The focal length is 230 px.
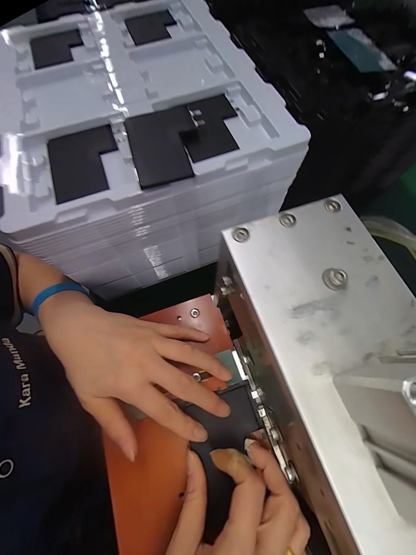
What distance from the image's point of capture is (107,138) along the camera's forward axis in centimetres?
22.4

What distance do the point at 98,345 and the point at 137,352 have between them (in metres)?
0.037

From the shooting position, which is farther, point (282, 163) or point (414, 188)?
point (414, 188)

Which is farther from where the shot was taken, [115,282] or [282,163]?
[115,282]

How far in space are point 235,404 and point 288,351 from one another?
13.5 cm

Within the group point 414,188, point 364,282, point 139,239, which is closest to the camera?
point 364,282

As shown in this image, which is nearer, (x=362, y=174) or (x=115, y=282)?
(x=115, y=282)

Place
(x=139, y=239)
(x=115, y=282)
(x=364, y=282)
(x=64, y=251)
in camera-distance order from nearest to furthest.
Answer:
(x=364, y=282) → (x=64, y=251) → (x=139, y=239) → (x=115, y=282)

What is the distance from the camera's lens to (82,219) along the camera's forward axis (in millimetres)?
192

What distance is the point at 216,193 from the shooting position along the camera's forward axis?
0.226 meters

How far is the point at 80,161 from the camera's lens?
225 millimetres

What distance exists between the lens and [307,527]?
0.175 m

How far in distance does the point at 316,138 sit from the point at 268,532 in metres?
0.361

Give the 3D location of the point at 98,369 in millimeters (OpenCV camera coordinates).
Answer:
(-93, 76, 199)

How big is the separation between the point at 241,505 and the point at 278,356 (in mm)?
119

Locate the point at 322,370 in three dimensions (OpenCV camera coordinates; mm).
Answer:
(52, 42, 111)

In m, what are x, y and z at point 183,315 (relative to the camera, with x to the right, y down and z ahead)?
(-0.027, 0.039, 0.252)

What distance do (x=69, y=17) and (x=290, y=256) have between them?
0.397 metres

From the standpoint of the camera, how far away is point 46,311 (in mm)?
234

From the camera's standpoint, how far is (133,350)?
201mm

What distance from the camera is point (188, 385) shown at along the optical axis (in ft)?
0.662

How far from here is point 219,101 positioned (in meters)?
0.242

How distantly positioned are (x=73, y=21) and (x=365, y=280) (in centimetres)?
43.2
